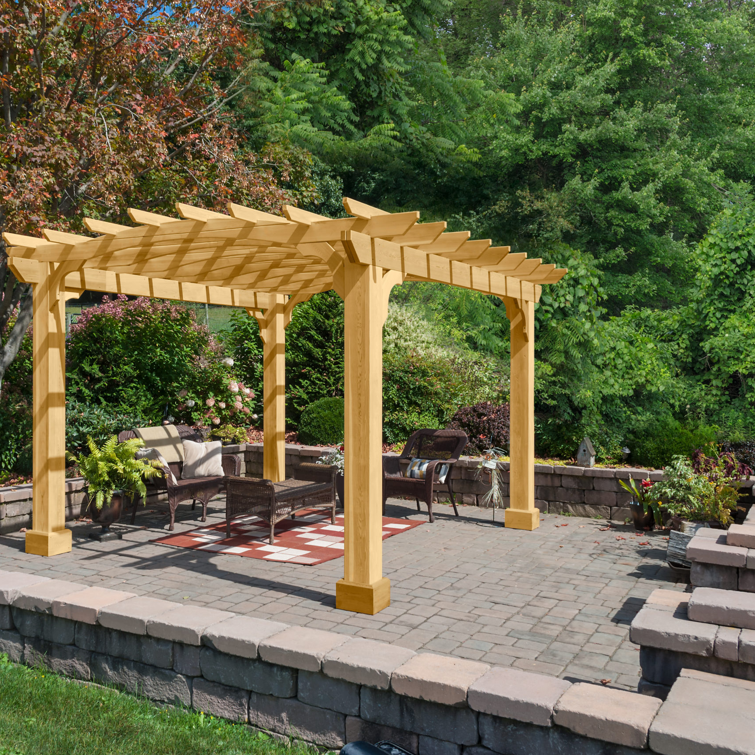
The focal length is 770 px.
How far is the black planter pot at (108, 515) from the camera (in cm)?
716.4
